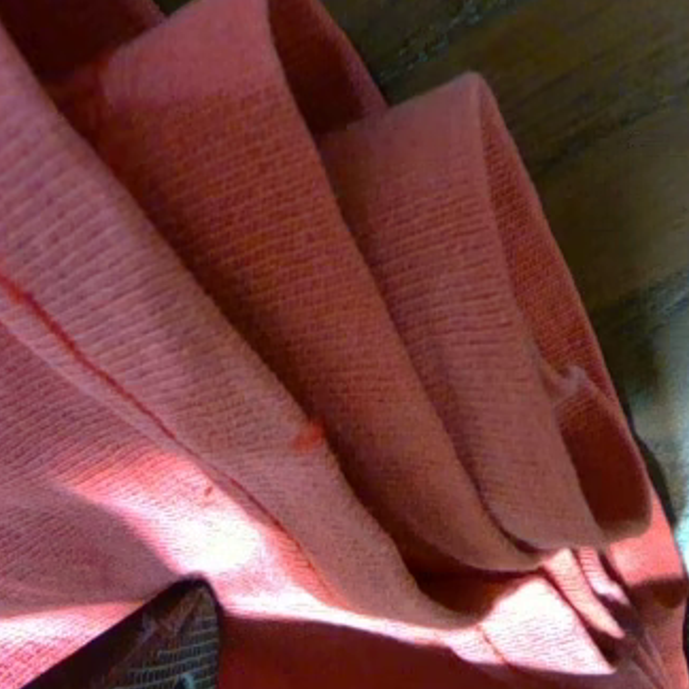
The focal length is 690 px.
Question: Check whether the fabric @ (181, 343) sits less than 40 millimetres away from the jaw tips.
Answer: no

